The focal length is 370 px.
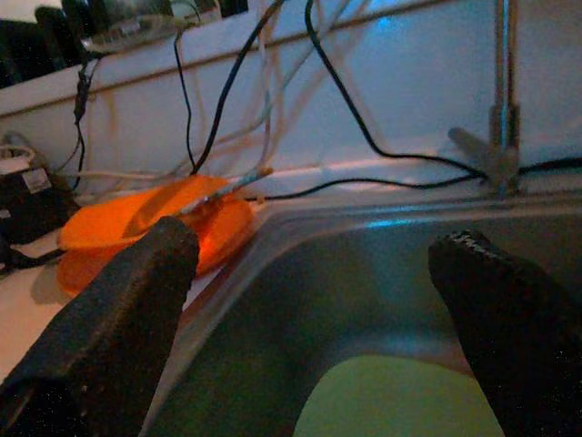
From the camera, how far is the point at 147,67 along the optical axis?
19.24 inches

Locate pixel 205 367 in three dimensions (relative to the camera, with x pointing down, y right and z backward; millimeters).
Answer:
(109, -59, -260)

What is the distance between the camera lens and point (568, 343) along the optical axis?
0.189 feet

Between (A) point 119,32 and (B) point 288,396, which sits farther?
(A) point 119,32

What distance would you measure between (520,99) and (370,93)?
15.6 centimetres

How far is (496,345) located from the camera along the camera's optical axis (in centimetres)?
7.4

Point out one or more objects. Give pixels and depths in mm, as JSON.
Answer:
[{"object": "green plate", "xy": [401, 399], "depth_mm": 353}]

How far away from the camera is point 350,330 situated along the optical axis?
16.11 inches

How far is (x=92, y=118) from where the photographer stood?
22.21 inches

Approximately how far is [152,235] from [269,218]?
35.3 centimetres

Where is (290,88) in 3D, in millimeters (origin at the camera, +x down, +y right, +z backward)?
(-152, 2, -441)

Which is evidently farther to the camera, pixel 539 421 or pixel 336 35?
pixel 336 35

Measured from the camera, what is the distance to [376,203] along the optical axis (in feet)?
1.368

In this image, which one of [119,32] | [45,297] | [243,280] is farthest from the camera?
[119,32]

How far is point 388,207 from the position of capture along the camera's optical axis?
1.327ft

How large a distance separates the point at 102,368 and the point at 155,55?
1.649ft

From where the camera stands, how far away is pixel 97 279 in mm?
71

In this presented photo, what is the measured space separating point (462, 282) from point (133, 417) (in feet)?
0.246
